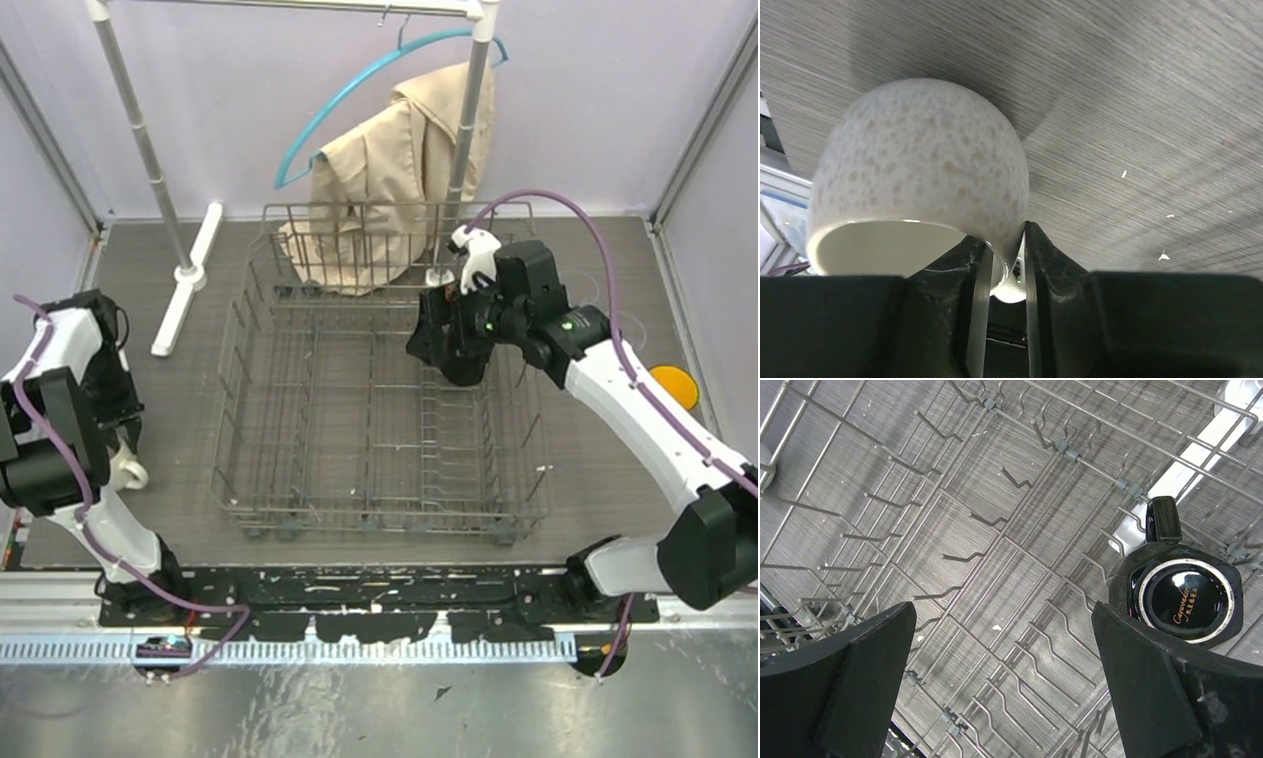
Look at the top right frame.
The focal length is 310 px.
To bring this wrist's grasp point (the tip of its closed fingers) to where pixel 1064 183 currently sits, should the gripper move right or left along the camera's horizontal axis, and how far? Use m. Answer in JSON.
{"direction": "right", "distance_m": 0.037}

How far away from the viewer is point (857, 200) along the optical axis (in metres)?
0.112

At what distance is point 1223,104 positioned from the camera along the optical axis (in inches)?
5.24

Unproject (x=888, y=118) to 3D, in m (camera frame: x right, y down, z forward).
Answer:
(-0.050, -0.029, 0.123)

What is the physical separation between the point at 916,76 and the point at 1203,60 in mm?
129

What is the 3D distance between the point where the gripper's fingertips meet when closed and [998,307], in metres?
0.203

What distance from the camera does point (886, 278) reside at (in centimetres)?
3.4

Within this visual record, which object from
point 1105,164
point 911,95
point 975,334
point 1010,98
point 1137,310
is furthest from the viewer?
point 1105,164

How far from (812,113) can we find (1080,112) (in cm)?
17.0

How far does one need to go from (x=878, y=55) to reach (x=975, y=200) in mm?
90

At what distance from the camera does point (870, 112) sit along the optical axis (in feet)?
0.414

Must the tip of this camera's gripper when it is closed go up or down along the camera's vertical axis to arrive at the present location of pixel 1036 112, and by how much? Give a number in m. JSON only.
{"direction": "up", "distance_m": 0.057}

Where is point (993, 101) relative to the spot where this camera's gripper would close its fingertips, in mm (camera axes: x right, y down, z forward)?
(-7, -63, 9)

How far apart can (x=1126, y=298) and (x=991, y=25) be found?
12.3cm

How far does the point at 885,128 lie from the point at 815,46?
0.073m

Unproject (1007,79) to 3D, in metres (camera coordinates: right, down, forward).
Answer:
(-0.002, -0.052, 0.146)

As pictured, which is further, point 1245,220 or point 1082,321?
point 1245,220

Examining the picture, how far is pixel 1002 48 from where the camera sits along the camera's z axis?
13.3cm

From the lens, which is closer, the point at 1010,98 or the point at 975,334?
the point at 975,334

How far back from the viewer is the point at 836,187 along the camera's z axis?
0.385 ft

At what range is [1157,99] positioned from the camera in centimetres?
13.8

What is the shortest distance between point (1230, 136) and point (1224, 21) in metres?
0.060

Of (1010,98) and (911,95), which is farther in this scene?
(1010,98)

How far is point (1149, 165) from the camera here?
17.5cm

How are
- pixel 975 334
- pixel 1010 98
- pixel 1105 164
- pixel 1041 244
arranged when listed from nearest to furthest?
pixel 975 334, pixel 1041 244, pixel 1010 98, pixel 1105 164

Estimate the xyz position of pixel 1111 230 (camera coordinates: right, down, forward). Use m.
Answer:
(0.079, 0.032, 0.244)

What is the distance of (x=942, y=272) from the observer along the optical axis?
0.267 feet
